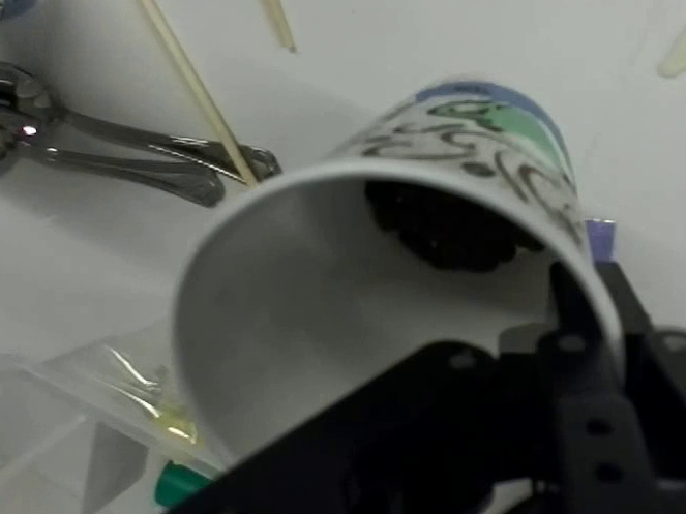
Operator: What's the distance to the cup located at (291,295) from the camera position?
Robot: 199 mm.
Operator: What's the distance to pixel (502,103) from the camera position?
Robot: 200 mm.
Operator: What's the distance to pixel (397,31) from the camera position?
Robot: 308 mm.
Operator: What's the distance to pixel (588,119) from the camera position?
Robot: 289 mm.
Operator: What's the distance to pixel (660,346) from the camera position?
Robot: 122 mm.
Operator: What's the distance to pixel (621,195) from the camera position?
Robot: 295 mm.
